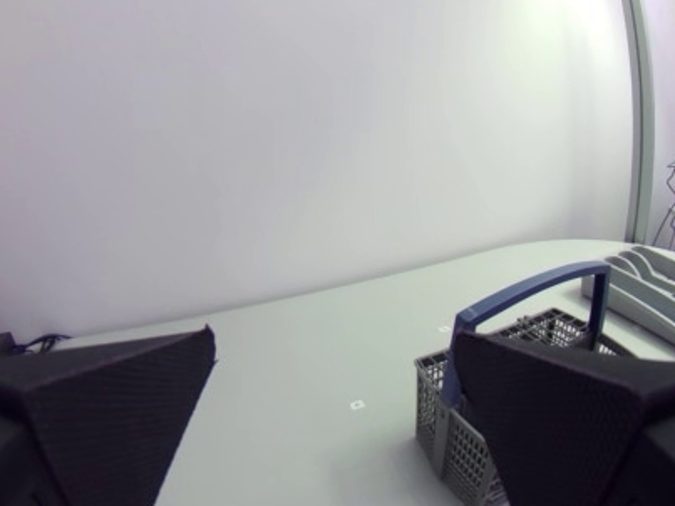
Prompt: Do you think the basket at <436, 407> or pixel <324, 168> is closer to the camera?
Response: The basket at <436, 407>.

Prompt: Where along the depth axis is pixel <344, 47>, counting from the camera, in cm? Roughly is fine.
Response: About 72 cm.

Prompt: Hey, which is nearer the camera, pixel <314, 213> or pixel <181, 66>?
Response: The nearer one is pixel <181, 66>.

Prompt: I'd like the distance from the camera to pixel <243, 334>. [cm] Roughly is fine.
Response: Its depth is about 69 cm.

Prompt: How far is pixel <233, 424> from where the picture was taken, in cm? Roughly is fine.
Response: Its depth is about 46 cm.

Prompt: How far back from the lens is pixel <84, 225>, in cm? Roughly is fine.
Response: Roughly 65 cm.

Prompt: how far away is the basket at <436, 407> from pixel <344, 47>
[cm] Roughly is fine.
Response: It comes to 70 cm.

